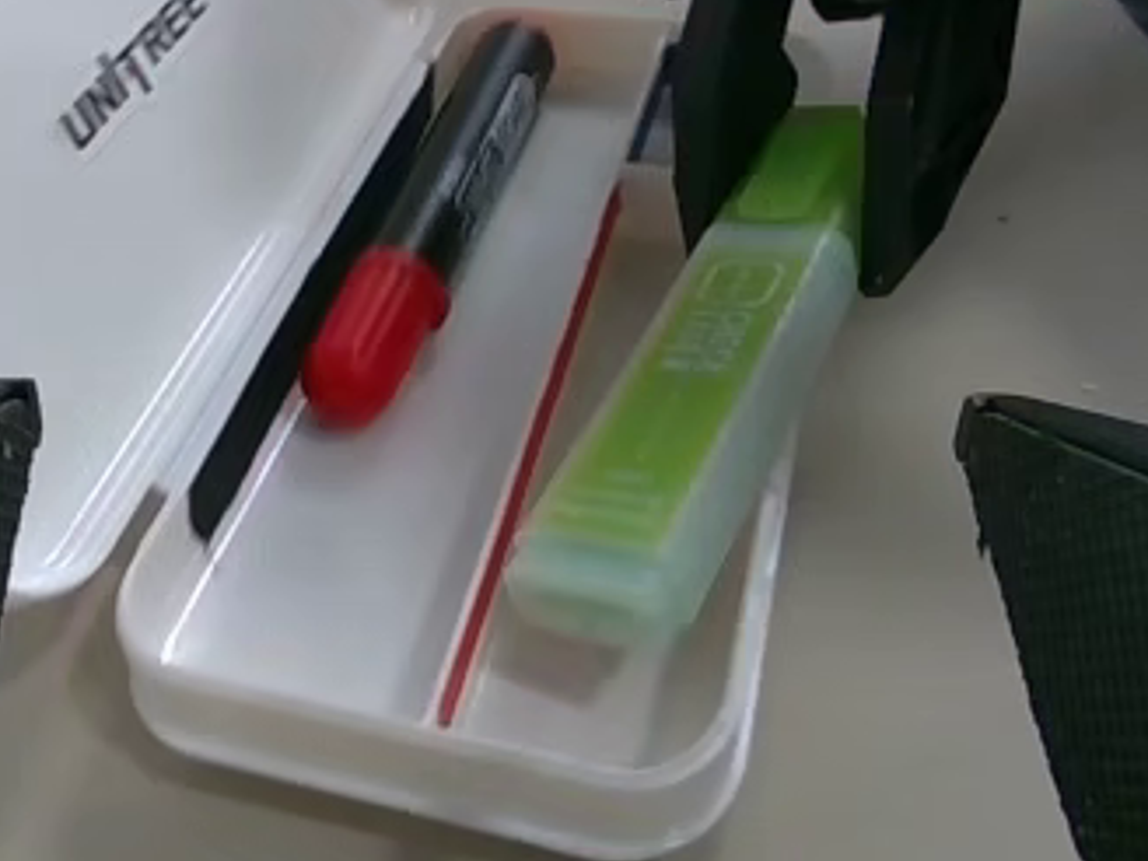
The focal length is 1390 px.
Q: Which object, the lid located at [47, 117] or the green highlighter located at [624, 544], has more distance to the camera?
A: The lid is farther.
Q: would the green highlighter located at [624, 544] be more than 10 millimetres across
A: Yep.
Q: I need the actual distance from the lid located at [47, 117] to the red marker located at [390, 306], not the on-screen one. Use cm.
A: About 6.4 centimetres, straight-line.
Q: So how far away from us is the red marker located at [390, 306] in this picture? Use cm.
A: Maybe 23.4 centimetres.
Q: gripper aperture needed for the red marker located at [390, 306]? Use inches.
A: I'd say 0.7 inches.
